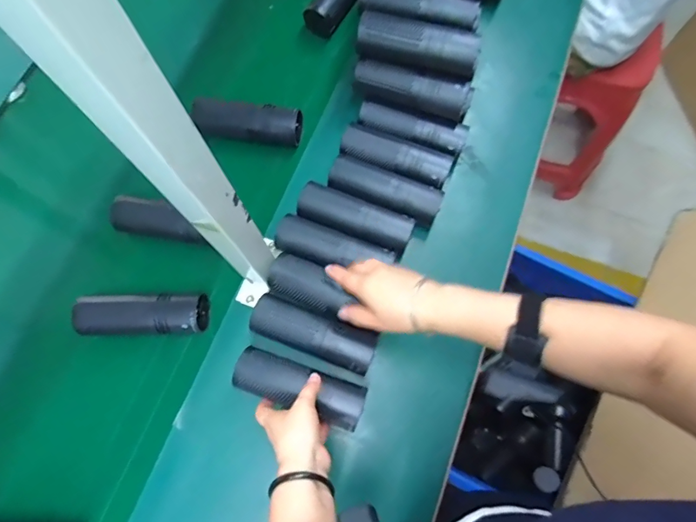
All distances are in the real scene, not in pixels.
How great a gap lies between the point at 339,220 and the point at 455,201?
0.622ft

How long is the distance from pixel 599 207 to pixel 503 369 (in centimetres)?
140.8

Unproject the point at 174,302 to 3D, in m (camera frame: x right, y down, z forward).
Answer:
(-0.227, 0.055, 0.571)

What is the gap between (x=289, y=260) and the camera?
1.913ft

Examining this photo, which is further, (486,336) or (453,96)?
(453,96)

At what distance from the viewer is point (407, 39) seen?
0.58 m

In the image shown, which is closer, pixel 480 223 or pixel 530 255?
pixel 480 223

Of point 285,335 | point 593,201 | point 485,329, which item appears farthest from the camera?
point 593,201

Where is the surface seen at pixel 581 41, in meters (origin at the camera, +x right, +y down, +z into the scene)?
(0.532, -0.498, 0.978)

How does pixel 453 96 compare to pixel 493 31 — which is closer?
pixel 453 96

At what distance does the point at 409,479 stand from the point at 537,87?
2.091 ft

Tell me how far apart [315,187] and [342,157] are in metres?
0.06

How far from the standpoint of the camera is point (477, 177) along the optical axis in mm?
660

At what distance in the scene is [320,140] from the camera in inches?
26.90

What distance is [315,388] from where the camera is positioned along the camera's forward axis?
0.50m

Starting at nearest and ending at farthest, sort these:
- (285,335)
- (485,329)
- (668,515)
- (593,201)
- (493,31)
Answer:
1. (668,515)
2. (485,329)
3. (285,335)
4. (493,31)
5. (593,201)

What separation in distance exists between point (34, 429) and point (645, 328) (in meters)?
0.85

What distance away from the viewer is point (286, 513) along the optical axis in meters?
0.38

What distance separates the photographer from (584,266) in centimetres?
135.7

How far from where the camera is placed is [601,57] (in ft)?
3.26

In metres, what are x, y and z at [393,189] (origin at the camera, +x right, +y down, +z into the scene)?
(0.063, -0.099, 0.601)

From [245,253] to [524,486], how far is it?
2.621 feet

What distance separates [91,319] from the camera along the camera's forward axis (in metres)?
0.57
